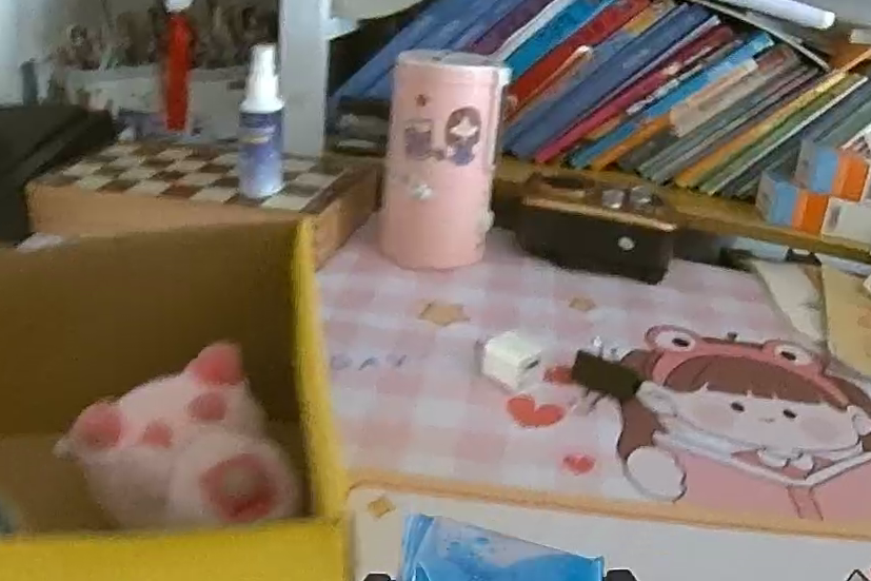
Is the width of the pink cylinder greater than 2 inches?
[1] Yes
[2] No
1
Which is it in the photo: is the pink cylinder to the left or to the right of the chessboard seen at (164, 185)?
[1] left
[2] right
2
